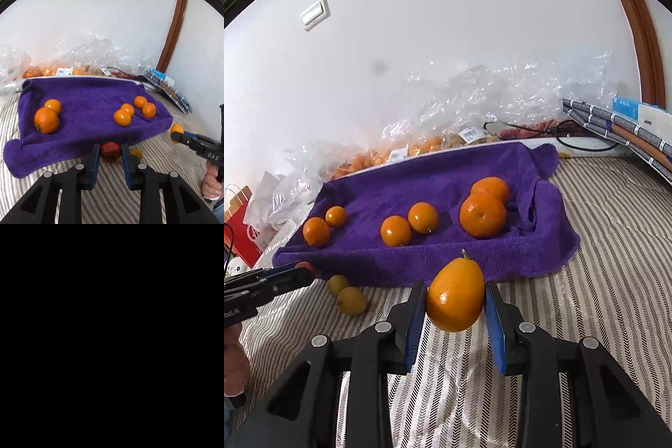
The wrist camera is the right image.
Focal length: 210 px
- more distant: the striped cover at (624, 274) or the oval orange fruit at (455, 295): the striped cover
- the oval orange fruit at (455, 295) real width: 3.0 cm
